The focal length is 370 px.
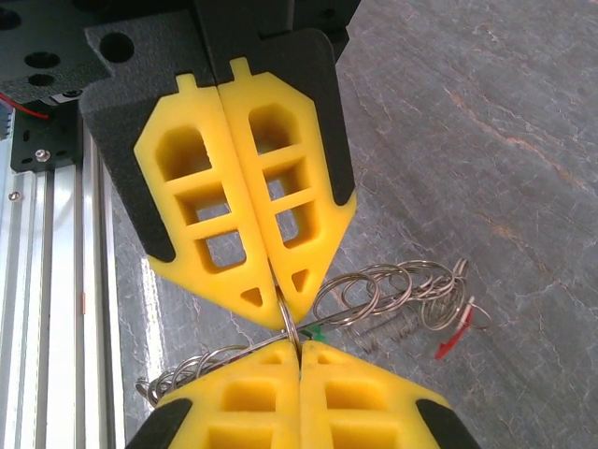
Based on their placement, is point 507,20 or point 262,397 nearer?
point 262,397

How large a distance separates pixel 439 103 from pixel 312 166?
1.253 feet

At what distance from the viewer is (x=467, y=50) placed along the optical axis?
45.3 centimetres

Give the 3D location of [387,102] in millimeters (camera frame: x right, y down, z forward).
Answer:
(97, -136, 418)

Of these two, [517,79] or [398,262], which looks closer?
[398,262]

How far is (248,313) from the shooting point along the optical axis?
0.303ft

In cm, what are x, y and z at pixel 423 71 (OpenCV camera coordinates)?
(14.6, -18.1, 43.9)

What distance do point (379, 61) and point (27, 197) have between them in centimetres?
42.1

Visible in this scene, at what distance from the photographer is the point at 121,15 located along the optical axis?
0.240 feet

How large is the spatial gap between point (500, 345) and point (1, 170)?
1.691 ft

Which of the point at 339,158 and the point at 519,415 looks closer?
the point at 339,158

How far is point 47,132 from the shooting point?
0.395 metres

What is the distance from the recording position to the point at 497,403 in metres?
0.279

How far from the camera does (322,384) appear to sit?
0.069 meters

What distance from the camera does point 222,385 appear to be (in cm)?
6.9

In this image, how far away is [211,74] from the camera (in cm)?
7.7

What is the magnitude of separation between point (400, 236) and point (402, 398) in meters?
0.290

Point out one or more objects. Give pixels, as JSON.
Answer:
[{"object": "silver wire keyring", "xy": [289, 325]}]
